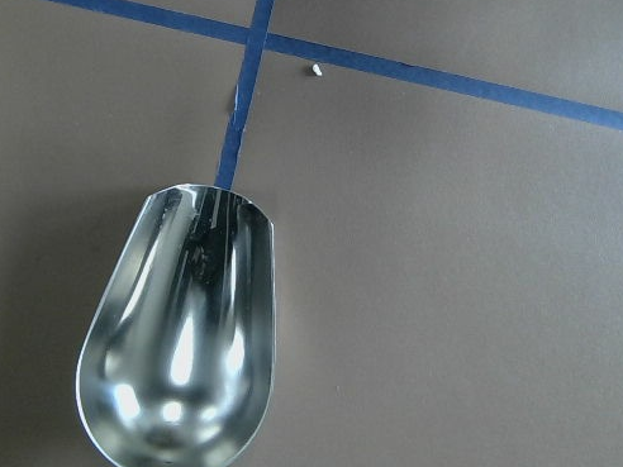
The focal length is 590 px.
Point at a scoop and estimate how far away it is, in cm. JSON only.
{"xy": [176, 362], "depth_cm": 30.5}
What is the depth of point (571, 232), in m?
0.336
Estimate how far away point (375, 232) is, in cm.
33.4
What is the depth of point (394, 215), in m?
0.335
